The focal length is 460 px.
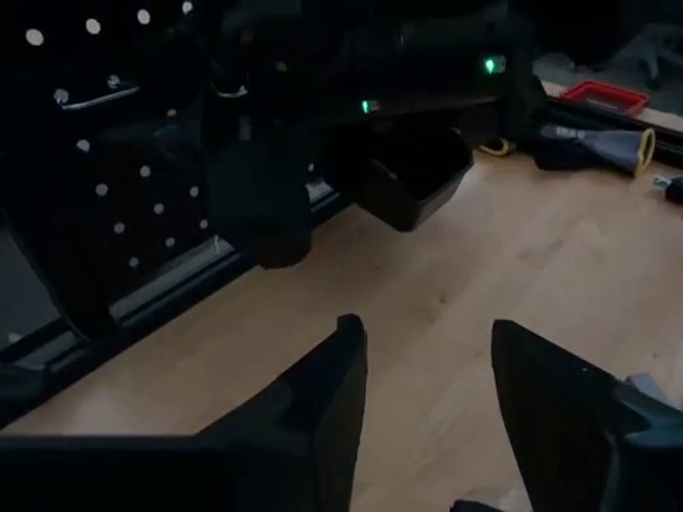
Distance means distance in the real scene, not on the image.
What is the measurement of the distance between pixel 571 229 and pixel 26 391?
0.50 meters

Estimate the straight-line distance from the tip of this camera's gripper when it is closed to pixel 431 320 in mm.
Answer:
288

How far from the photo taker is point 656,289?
1.325 feet

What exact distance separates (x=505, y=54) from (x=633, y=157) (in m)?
0.46

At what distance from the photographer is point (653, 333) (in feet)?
1.20

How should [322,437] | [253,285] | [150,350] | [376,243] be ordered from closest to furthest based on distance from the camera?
1. [322,437]
2. [150,350]
3. [253,285]
4. [376,243]

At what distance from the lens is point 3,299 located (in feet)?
5.68

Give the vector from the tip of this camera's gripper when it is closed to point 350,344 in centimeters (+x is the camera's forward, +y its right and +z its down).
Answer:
(-1.9, -1.8, -0.3)

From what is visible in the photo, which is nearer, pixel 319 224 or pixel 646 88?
pixel 319 224

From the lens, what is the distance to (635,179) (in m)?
0.55

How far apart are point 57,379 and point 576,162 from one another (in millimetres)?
590

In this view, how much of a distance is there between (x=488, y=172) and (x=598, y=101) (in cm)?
30.9

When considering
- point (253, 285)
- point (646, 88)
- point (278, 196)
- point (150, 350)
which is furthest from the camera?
point (646, 88)

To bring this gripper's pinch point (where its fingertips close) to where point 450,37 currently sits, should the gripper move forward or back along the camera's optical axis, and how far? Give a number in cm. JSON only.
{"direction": "forward", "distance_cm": 8.9}

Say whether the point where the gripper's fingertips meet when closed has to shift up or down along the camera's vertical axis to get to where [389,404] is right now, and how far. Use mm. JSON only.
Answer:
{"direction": "down", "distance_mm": 87}

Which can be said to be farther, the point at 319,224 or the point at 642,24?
the point at 319,224

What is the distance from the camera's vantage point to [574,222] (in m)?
0.49

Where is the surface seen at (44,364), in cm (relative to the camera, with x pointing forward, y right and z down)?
(34.5, -21.0, 7.8)

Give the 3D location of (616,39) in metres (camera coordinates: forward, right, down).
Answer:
(0.204, 0.129, -0.102)

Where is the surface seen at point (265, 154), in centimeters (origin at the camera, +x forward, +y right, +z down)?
(20.3, -3.2, -4.4)

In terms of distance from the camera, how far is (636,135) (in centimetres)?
57.3

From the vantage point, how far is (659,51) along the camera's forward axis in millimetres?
2992

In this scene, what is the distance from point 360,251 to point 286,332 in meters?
0.12

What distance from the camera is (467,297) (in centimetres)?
40.7

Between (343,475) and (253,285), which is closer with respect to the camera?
(343,475)

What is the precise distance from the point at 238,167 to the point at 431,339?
0.778ft

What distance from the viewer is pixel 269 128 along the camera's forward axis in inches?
8.40
